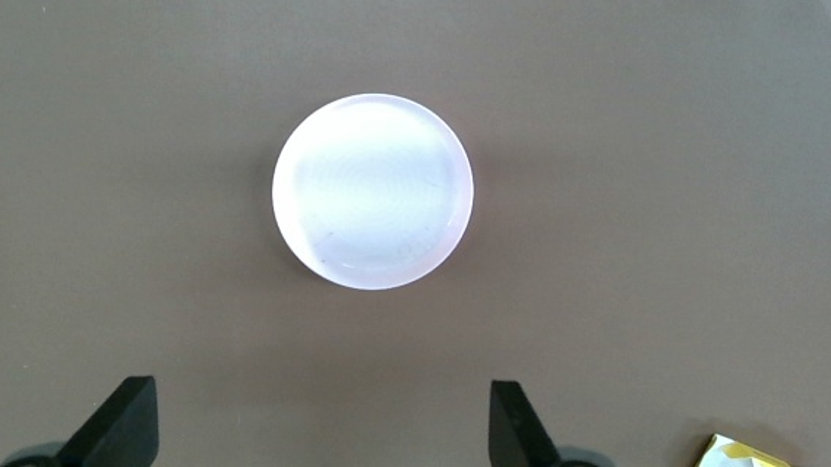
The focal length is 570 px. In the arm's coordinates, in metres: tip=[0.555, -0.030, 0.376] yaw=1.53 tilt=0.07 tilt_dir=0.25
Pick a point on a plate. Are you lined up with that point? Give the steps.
Plate: pixel (373, 177)
Spot straight below the gripper: (342, 179)
Gap right in the image ≈ 0.029 m
Gap up in the image ≈ 0.001 m
Image right, in the arm's axes = (cos(yaw), sin(yaw)) = (cos(1.53), sin(1.53)) = (0.041, 0.999)
Image up, in the arm's axes = (-sin(yaw), cos(yaw)) = (-0.999, 0.041)
Move = gap right × image right + gap up × image up = 0.029 × (0.041, 0.999) + 0.001 × (-0.999, 0.041) = (0.000, 0.029) m
New position = tip + move = (0.555, -0.030) + (0.000, 0.029) = (0.555, -0.001) m
Length of the move = √(0.000² + 0.029²) = 0.029 m
Lined up (within 0.02 m)? 0.029 ≥ 0.02, so no
